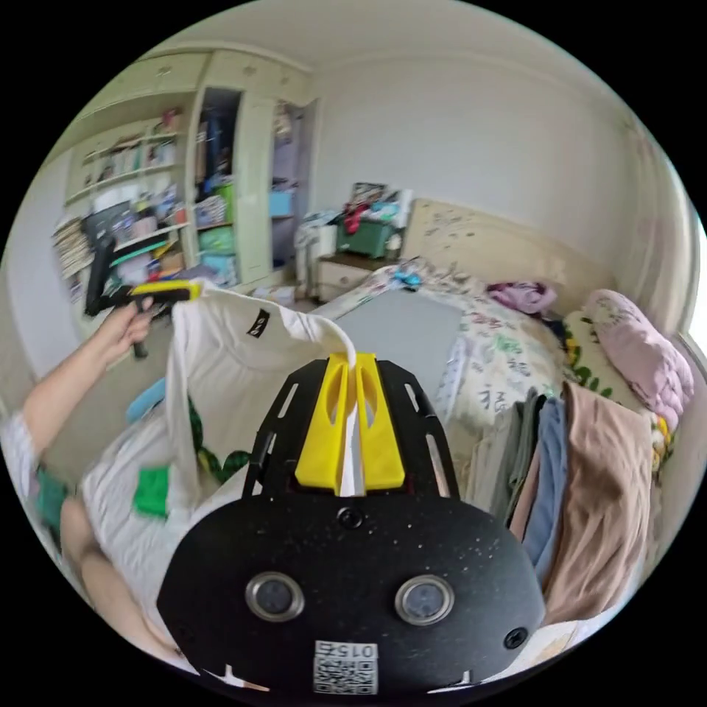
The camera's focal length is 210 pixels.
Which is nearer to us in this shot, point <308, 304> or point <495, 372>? Point <495, 372>.
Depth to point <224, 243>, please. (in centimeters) 197 centimeters.
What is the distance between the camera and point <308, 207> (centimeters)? 236 centimeters.
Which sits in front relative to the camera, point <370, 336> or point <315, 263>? Point <370, 336>.
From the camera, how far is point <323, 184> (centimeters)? 215 centimeters.
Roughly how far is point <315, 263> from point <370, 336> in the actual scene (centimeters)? 163 centimeters.
